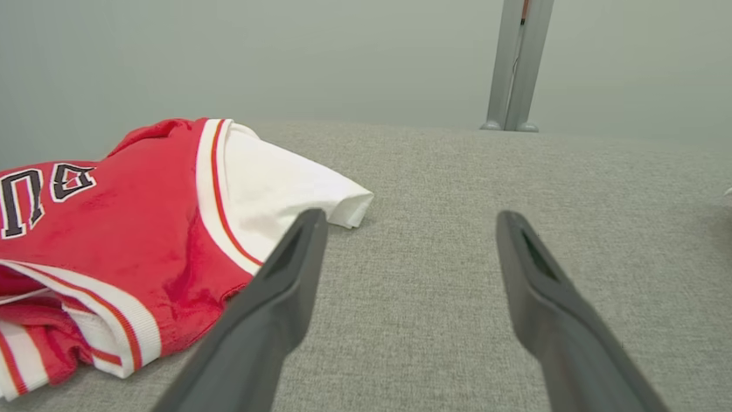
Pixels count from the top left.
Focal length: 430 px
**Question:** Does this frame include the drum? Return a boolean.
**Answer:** false

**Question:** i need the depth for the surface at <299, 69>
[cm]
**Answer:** 71.6

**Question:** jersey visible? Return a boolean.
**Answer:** true

